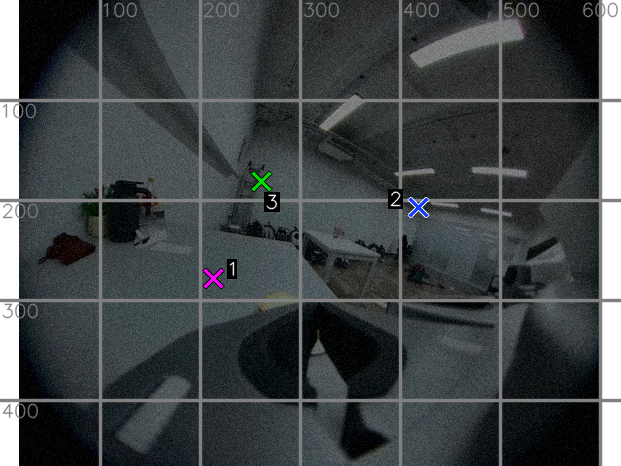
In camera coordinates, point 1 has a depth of 0.33 m.
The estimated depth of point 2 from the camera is 5.23 m.
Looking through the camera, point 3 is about 3.18 m away.
